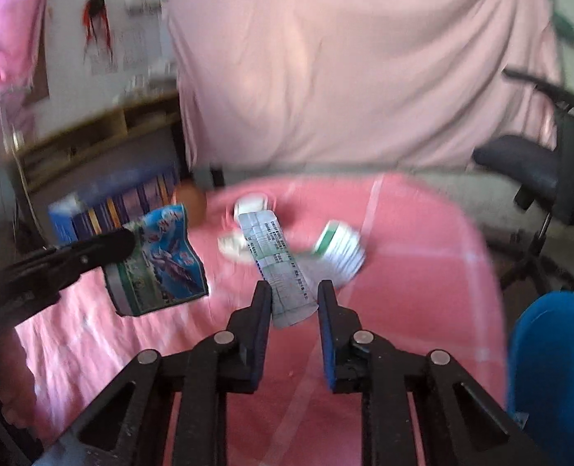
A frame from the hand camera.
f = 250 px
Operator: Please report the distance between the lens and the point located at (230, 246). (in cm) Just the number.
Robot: 23.9
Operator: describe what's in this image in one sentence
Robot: A black two-fingered gripper holds a light, rectangular object with a grid of button-like marks over a cloth-covered table, with a shiny packet, some white items, a shelf and a black chair around it.
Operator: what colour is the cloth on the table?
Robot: The tablecloth is pink.
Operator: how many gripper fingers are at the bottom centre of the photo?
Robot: There are two gripper fingers.
